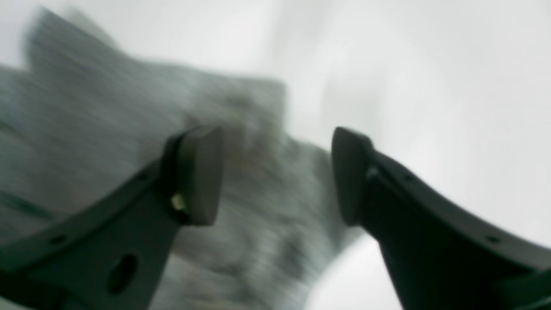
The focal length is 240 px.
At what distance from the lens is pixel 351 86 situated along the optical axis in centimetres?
18.3

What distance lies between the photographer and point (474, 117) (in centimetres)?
20.1

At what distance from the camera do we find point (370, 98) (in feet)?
0.609
